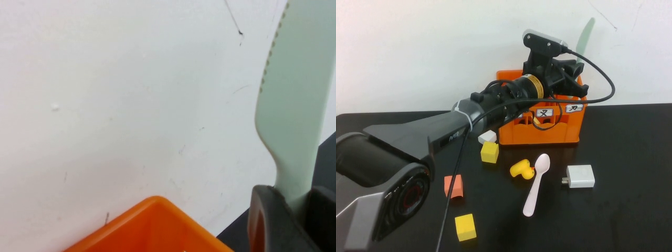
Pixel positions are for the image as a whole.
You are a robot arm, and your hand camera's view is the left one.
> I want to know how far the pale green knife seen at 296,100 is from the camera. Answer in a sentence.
From the lens, the pale green knife seen at 296,100 is about 0.099m away.
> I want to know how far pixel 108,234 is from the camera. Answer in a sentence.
From the lens, pixel 108,234 is about 0.190m away.
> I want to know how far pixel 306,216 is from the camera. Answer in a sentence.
From the lens, pixel 306,216 is about 0.110m away.
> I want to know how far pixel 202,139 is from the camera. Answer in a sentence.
From the lens, pixel 202,139 is about 0.244m away.
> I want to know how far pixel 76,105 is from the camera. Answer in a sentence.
From the lens, pixel 76,105 is about 0.144m away.
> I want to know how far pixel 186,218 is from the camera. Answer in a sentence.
From the lens, pixel 186,218 is about 0.204m away.
